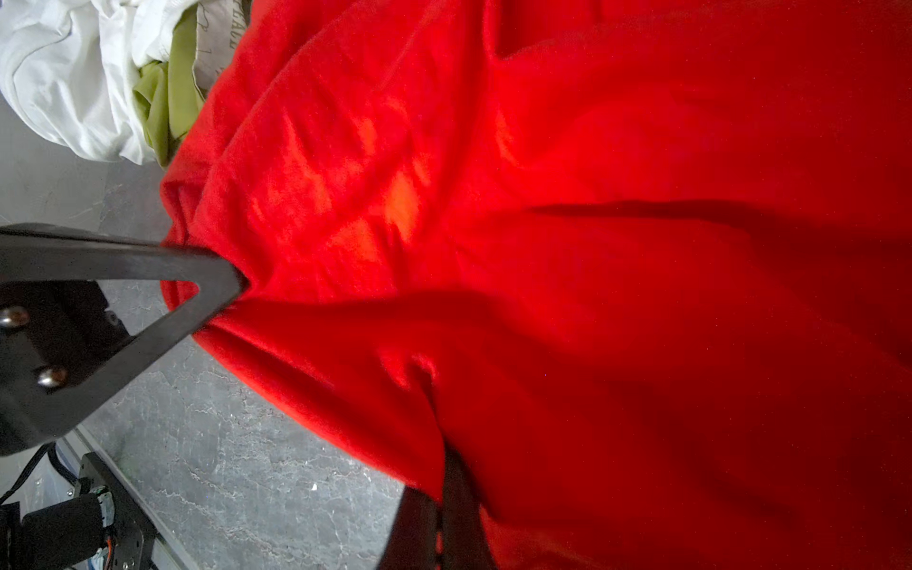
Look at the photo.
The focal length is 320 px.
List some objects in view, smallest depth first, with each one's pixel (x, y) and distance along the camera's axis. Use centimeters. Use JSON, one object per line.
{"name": "white cloth", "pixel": [221, 24], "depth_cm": 28.3}
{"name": "olive green cloth", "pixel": [168, 99], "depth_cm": 28.6}

